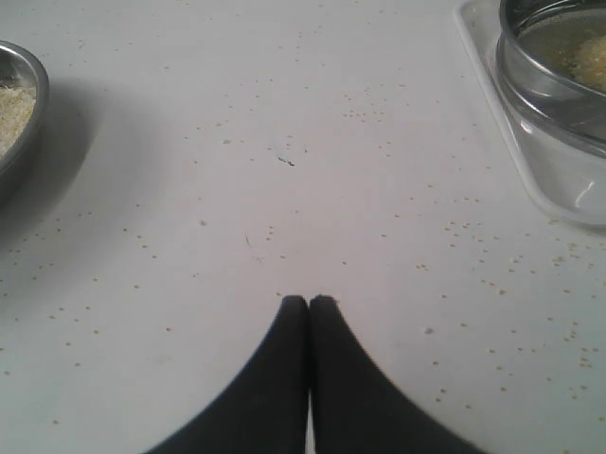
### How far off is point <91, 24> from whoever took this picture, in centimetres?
46.1 centimeters

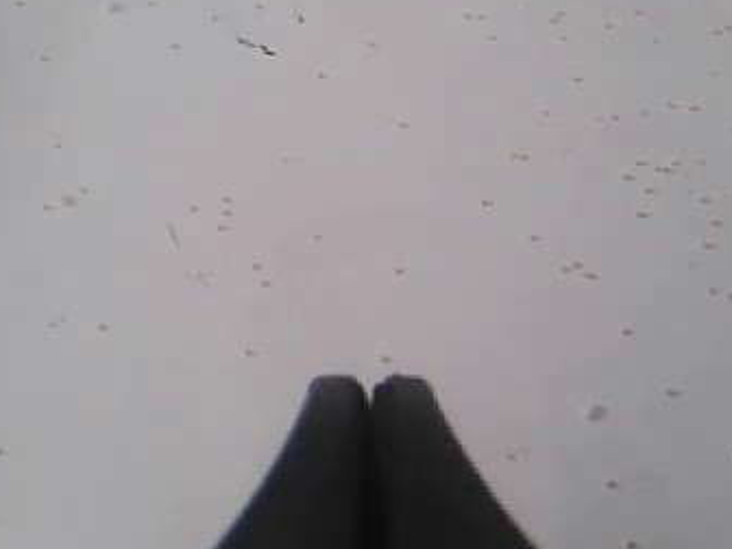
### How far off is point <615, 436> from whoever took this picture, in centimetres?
23.8 centimeters

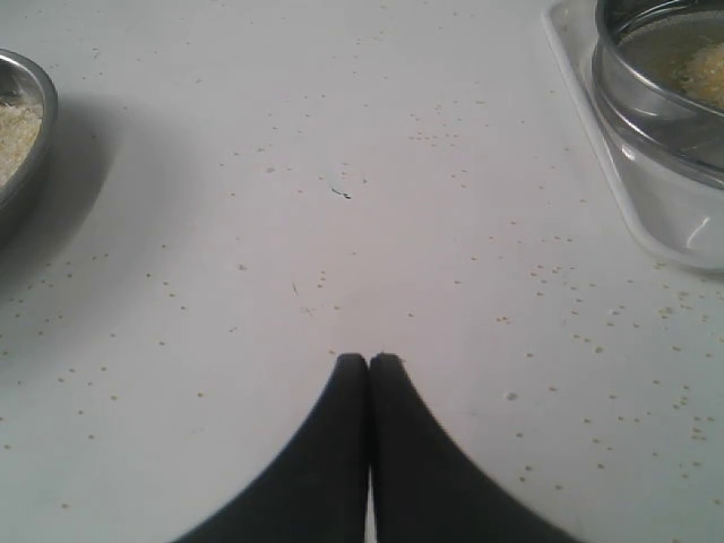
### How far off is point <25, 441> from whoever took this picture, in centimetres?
23.7 centimeters

